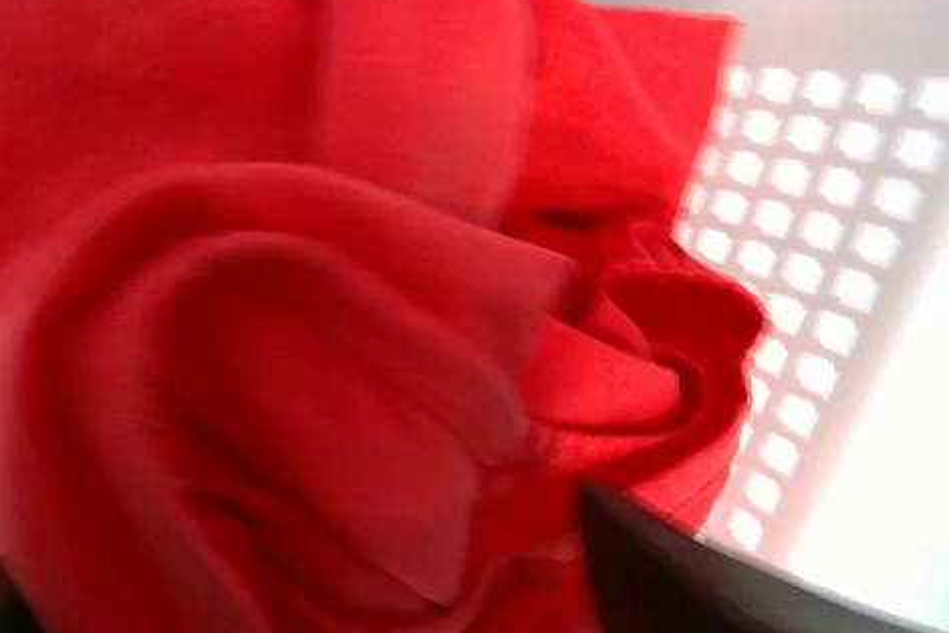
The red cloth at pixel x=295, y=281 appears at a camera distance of 11.5 cm.
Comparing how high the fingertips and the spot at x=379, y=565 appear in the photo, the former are higher.
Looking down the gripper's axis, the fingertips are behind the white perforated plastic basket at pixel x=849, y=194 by 14.8 cm.
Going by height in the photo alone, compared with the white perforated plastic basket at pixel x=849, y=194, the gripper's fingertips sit lower.
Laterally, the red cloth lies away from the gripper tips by 1.0 cm left.
